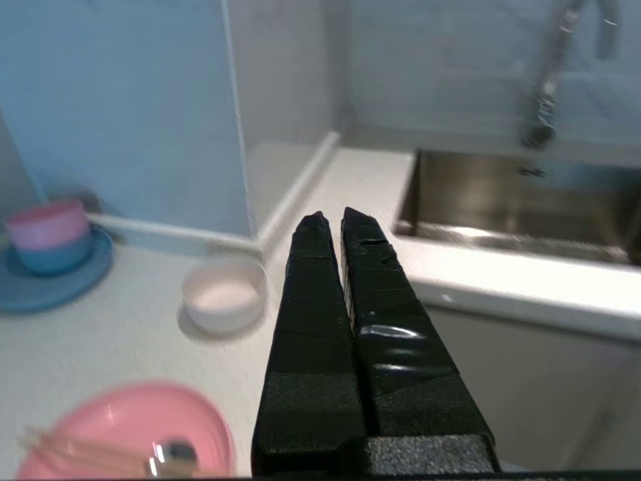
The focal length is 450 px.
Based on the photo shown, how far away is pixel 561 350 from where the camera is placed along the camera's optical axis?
0.658 m

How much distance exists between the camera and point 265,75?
617mm

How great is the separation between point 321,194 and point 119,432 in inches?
21.70

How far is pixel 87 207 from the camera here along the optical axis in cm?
74.4

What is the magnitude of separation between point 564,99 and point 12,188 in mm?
1158

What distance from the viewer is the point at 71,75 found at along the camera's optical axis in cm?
59.8

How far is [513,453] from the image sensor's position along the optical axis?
81.6 centimetres

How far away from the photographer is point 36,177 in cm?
74.2

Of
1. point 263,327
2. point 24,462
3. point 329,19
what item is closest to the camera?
point 24,462

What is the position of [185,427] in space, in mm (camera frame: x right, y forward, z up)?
(-136, 439, -189)

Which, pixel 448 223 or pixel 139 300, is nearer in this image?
pixel 139 300

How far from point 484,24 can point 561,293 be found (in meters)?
0.686

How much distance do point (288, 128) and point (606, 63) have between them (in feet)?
2.440

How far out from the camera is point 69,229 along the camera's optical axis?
668mm

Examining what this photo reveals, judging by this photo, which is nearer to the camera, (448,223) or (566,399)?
(566,399)

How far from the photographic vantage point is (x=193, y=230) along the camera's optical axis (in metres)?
0.691

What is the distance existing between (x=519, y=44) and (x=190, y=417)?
1021 mm

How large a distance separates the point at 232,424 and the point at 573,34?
103.6cm

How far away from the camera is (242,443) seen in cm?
43.9

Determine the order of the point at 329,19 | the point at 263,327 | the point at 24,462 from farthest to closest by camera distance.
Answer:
the point at 329,19 > the point at 263,327 > the point at 24,462

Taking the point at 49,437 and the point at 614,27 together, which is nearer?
the point at 49,437

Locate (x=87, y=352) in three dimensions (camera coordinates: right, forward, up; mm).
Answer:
(-295, 543, -141)

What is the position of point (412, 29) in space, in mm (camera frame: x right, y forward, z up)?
(213, 1066, 496)
